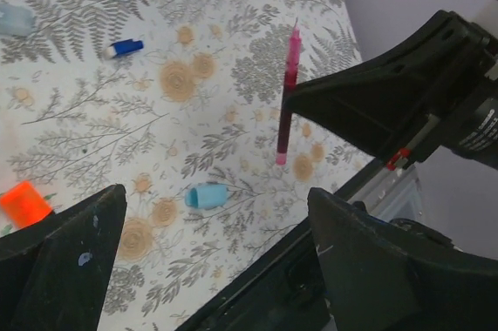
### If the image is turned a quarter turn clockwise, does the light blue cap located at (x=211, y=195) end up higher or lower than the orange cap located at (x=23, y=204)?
lower

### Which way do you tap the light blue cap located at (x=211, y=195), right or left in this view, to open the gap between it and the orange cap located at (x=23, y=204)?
right

